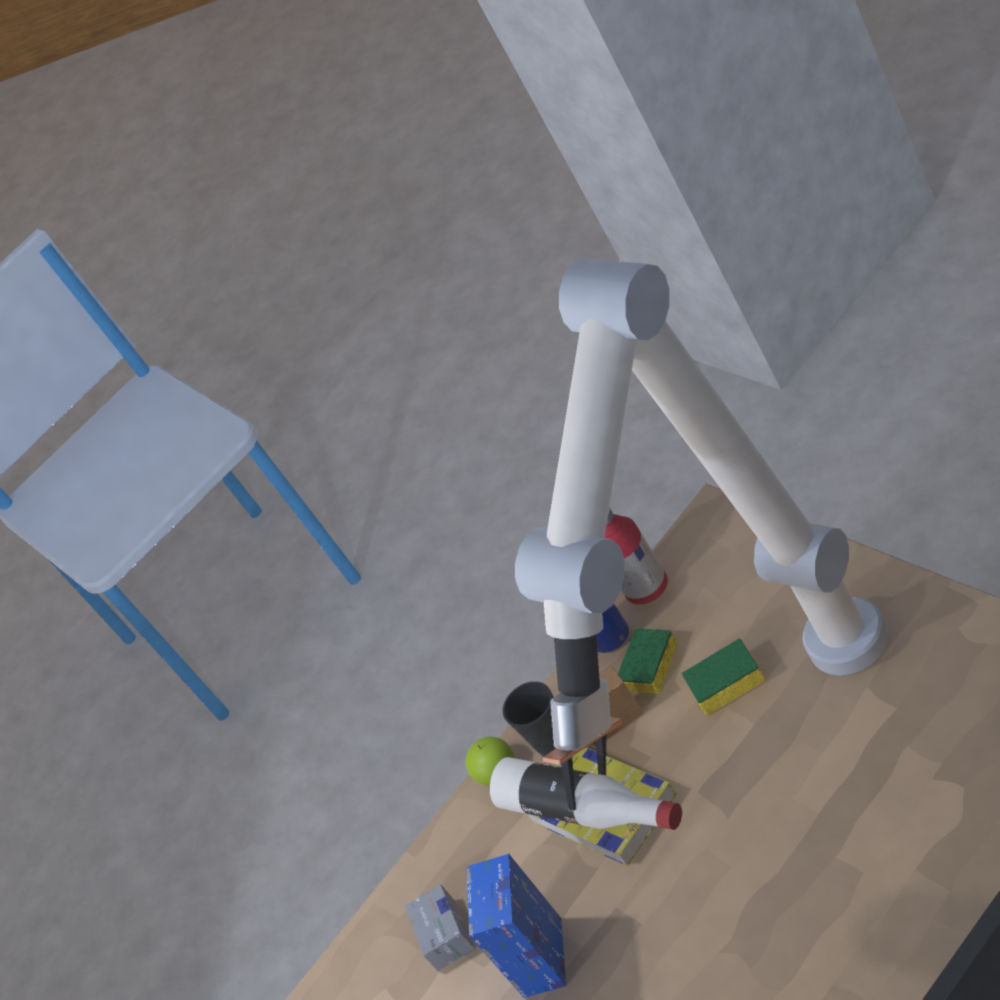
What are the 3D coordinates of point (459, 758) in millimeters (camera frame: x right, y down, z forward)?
(-74, 474, 3979)

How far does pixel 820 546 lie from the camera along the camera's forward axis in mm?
2711

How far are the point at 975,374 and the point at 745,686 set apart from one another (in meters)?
1.348

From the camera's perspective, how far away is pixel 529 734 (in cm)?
292.2

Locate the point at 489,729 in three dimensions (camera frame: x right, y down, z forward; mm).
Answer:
(-19, 422, 3993)

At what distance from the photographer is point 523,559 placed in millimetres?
2392

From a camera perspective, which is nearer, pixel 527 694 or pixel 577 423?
pixel 577 423

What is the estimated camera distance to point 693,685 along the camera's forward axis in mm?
2918

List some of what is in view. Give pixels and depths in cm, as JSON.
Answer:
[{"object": "bottle", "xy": [590, 797], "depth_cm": 244.1}]

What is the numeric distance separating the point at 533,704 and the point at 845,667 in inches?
16.97

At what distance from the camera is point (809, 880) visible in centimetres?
268.6

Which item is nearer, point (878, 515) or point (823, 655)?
point (823, 655)

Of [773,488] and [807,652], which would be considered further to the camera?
[807,652]

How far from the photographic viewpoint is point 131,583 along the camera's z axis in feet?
15.452

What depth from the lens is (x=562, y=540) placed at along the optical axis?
2371 mm

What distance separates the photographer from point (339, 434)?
4.729m

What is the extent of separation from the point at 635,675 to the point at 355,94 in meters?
2.957

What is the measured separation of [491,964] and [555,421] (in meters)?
1.815
